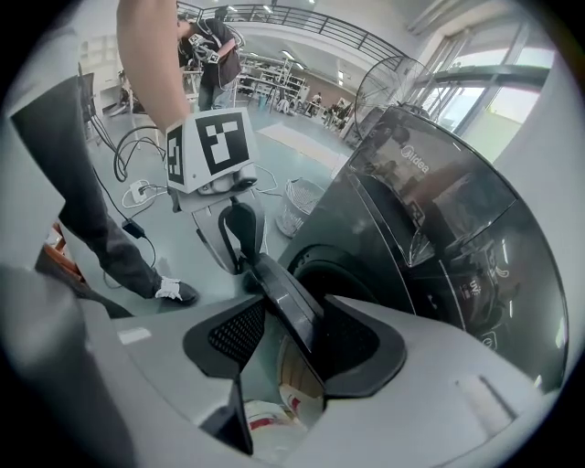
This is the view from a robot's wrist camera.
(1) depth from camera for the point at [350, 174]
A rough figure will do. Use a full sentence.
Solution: Looking through the camera, the point at [350, 174] is about 0.22m away.
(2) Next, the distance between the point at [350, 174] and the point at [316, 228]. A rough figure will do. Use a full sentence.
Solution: From the point at [350, 174] to the point at [316, 228] it is 0.14m.
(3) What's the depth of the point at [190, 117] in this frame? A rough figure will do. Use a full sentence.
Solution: Relative to the camera, the point at [190, 117] sits at a depth of 0.08m.
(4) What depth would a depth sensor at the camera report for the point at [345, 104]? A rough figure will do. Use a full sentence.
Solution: Along the camera's viewing axis, the point at [345, 104] is 3.08m out.
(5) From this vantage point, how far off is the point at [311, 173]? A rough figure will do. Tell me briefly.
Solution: The camera is separated from the point at [311, 173] by 1.62m.
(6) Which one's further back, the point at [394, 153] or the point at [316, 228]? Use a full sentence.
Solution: In this photo, of the point at [394, 153] and the point at [316, 228], the more distant one is the point at [316, 228].
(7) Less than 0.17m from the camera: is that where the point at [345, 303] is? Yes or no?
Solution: yes
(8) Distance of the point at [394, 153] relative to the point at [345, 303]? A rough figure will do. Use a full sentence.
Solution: The direct distance between the point at [345, 303] and the point at [394, 153] works out to 0.19m.
